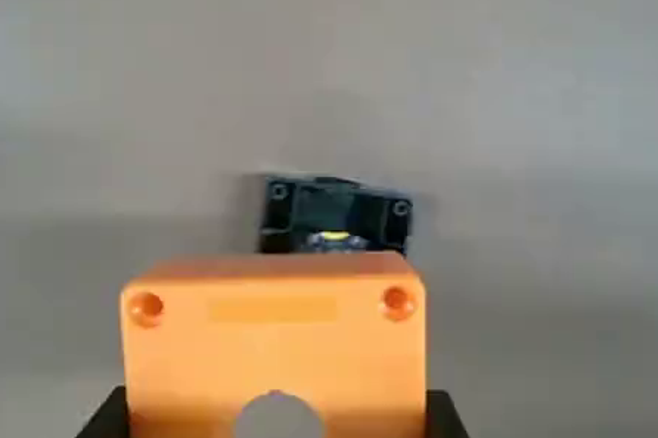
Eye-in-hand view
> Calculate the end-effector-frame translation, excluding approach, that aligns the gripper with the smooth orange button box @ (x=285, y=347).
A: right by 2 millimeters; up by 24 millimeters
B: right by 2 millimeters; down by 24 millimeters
A
